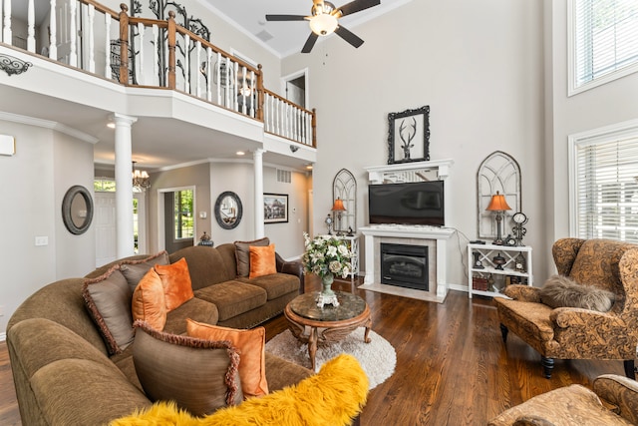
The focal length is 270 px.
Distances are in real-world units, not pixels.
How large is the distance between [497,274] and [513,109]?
256 cm

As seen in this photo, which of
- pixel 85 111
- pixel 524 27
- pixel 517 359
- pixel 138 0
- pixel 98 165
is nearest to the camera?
pixel 517 359

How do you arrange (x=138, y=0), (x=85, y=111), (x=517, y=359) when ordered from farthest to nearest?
(x=138, y=0) > (x=85, y=111) > (x=517, y=359)

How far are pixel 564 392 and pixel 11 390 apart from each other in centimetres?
381

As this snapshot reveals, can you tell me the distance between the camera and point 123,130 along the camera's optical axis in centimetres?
313

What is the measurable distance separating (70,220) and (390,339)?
171 inches

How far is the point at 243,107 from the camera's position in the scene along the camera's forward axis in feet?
13.9

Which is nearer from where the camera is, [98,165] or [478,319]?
[478,319]

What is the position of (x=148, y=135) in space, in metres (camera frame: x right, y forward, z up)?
(-2.53, 3.94, 1.15)

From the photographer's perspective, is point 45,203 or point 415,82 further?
point 415,82

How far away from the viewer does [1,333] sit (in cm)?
295

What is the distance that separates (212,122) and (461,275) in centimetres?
458

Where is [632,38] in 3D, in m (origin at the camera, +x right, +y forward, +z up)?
(3.19, 2.71, 1.78)

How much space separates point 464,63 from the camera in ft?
14.6

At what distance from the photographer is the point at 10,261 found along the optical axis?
304 centimetres

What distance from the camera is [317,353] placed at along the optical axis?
2.57 meters

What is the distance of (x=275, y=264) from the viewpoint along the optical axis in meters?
4.00

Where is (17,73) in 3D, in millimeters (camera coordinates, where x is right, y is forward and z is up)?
(-2692, 2379, 1246)

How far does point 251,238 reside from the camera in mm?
6375

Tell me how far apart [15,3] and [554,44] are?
24.3ft

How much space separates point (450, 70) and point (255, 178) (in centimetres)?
387

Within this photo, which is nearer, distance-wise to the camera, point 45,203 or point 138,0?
point 45,203

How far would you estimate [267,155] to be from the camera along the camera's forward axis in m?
5.41
